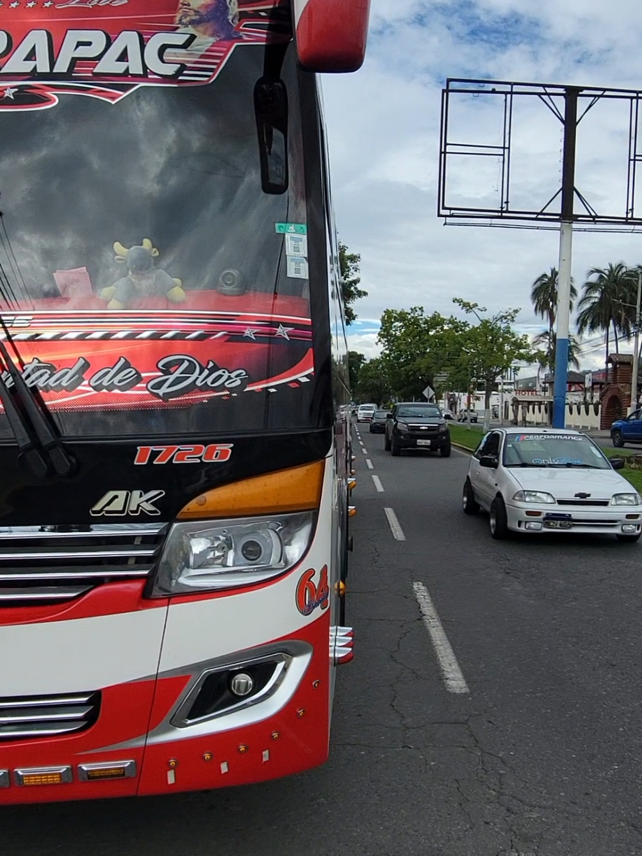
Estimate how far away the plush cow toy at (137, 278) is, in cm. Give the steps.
Edge pixels: (99, 293), (185, 293)
Physical span ≈ 30.4 cm
Span in pixels = 185 - 99 = 86 px
Focal length ≈ 760 px
Distance from the camera = focal length * physical span / span in pixels = 760 * 30.4 / 86 = 268.7 cm
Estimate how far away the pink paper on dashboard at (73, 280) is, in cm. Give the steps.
Edge pixels: (56, 285), (90, 281)
Physical span ≈ 12.0 cm
Span in pixels = sqrt((90 - 56)^2 + (285 - 281)^2) = 34 px
Distance from the camera = focal length * physical span / span in pixels = 760 * 12.0 / 34 = 268.2 cm
